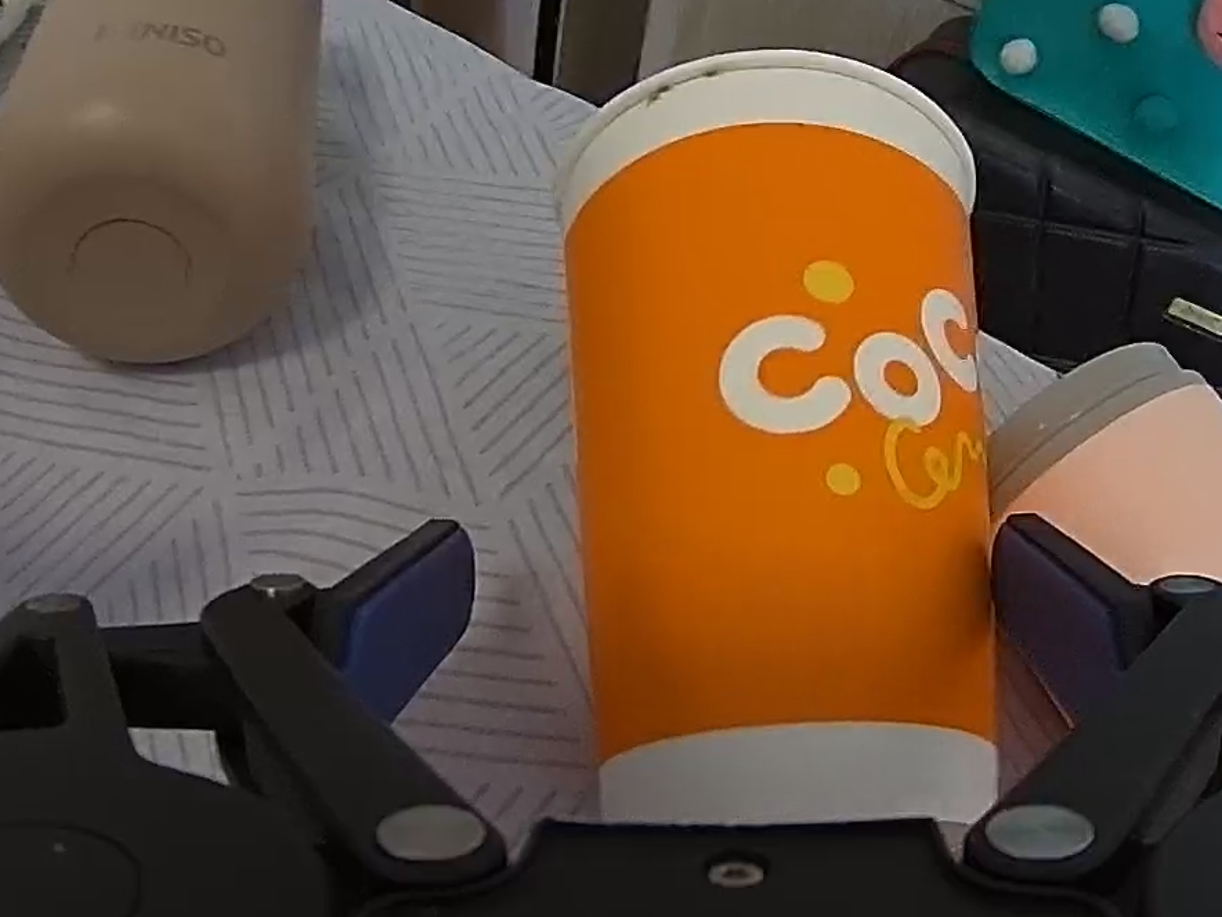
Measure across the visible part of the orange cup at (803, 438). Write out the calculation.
Physical size ≈ 6.2 cm
Edges: (579, 449), (983, 430)
Size in the image = sqrt((983 - 579)^2 + (449 - 430)^2) = 404 px
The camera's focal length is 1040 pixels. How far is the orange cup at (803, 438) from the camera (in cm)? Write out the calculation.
Depth = focal length * physical size / size in the image = 1040 * 6.2 / 404 = 16.0 cm
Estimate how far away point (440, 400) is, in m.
0.22
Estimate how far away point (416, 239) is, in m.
0.26
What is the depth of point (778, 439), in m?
0.14
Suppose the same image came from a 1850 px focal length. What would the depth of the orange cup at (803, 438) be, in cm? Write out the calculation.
Depth = focal length * physical size / size in the image = 1850 * 6.2 / 404 = 28.4 cm
